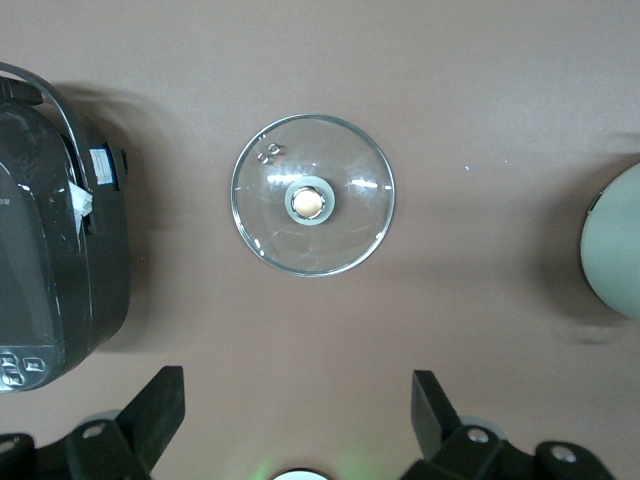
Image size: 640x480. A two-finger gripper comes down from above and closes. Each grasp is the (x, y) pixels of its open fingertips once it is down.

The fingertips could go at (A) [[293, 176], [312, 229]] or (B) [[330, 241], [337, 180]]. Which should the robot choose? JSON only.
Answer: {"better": "A", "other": "slips"}

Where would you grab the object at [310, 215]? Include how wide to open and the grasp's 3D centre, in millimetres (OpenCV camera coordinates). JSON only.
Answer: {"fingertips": [[300, 229], [323, 171]], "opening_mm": 88, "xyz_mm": [-16, -61, 548]}

